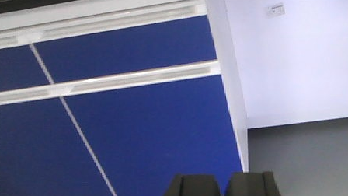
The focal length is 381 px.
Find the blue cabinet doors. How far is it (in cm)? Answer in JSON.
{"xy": [138, 142], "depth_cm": 100.2}
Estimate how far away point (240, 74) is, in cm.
126.9
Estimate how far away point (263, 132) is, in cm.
143.5
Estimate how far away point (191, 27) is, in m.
0.795
